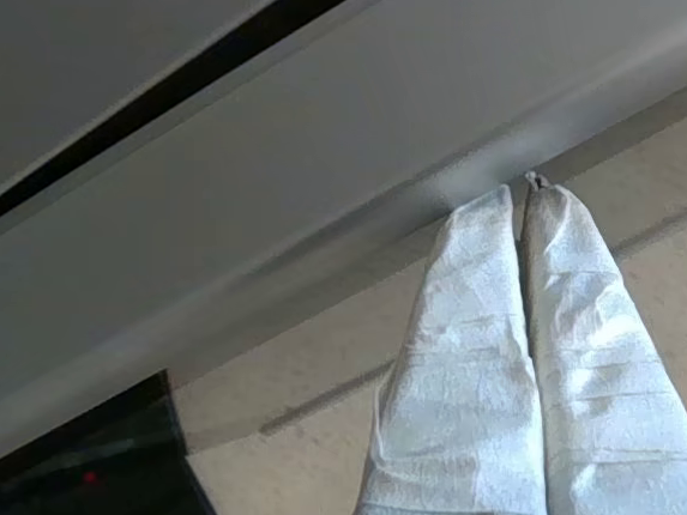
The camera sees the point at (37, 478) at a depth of 0.438m.
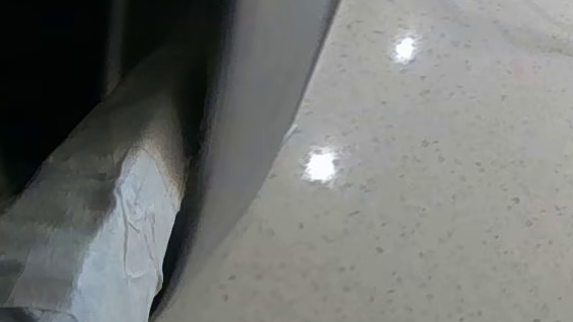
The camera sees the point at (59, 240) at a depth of 0.085m.
